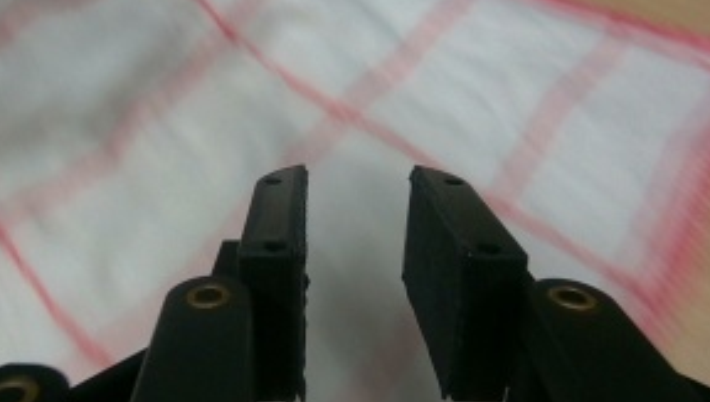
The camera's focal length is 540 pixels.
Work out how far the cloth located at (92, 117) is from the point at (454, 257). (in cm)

12.2 cm

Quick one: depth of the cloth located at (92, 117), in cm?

15.1 cm

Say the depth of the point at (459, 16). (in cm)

18.0 cm

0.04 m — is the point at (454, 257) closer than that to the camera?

nope

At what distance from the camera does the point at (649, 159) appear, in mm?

157 mm

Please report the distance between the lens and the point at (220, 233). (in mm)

136 mm

